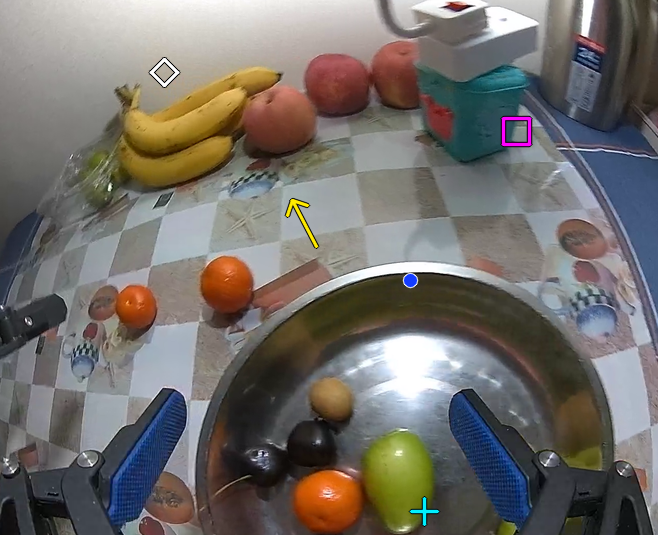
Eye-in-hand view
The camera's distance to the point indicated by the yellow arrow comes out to 271 mm.
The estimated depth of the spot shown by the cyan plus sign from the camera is 115 mm.
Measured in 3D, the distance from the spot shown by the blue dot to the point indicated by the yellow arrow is 137 mm.
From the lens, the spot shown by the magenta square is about 275 mm away.
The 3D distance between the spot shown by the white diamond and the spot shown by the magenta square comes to 451 mm.
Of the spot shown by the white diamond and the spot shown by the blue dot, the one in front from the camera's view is the spot shown by the blue dot.
